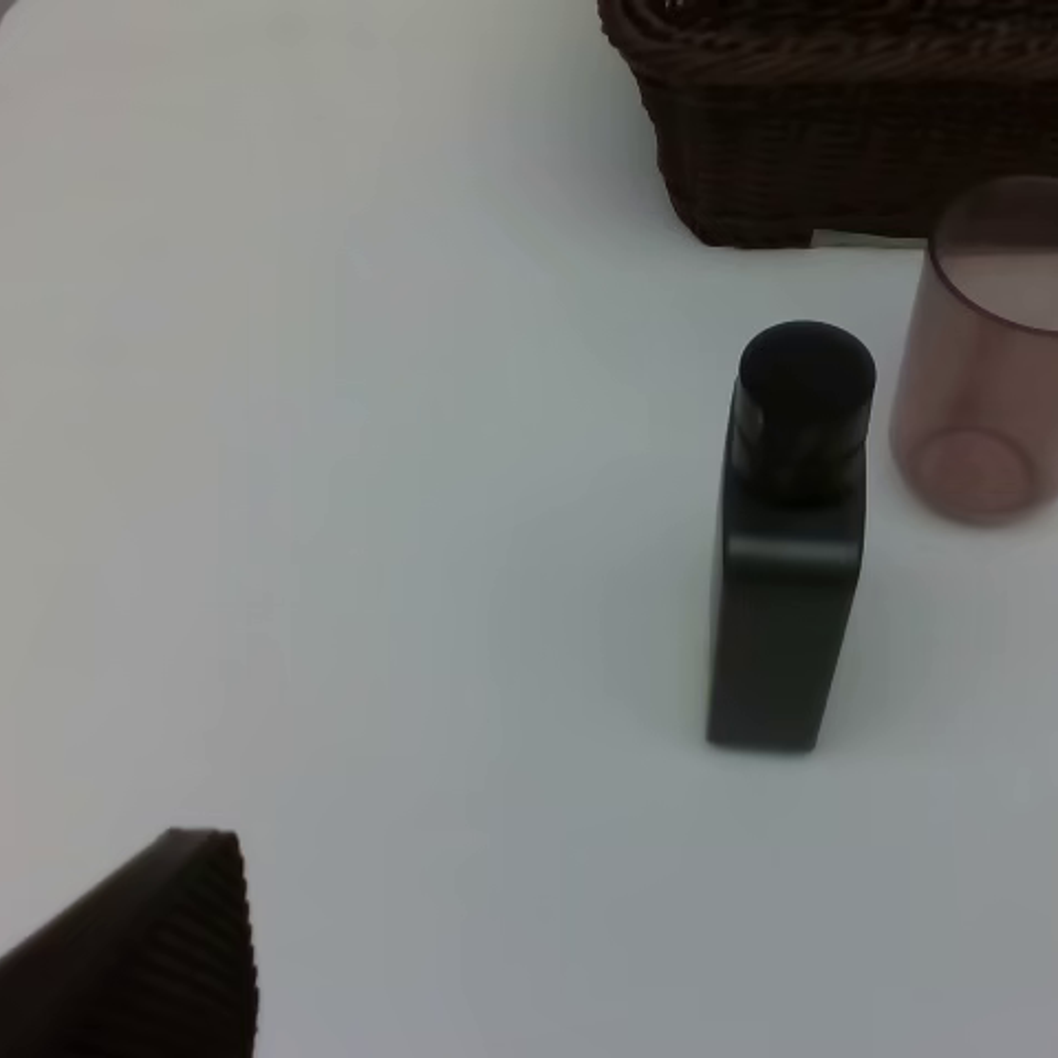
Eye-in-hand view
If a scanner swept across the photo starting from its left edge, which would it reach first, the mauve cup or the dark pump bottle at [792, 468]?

The dark pump bottle

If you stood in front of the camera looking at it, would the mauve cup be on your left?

Yes

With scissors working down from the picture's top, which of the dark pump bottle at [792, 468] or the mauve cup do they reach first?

The mauve cup

